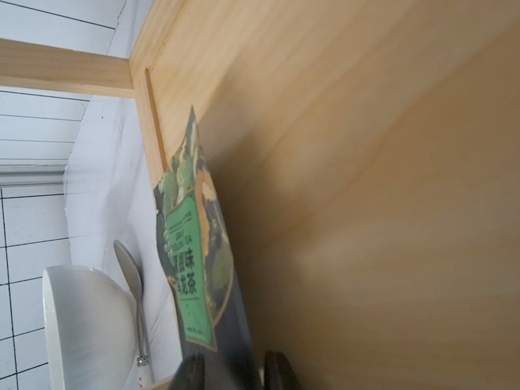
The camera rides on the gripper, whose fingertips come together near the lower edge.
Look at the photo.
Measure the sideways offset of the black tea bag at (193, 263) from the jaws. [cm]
Left by 1.5 cm.
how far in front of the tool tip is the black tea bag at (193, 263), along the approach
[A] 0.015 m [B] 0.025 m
B
